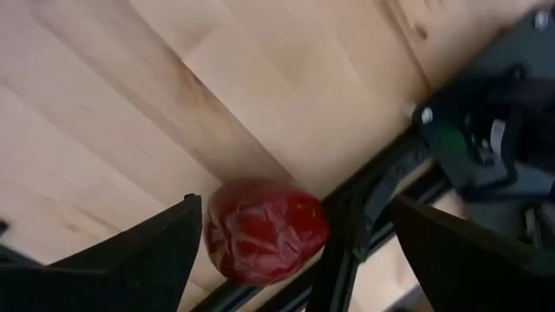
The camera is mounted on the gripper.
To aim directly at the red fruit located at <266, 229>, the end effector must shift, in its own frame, down.
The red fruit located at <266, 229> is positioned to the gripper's left.
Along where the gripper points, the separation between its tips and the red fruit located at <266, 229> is 57 mm.
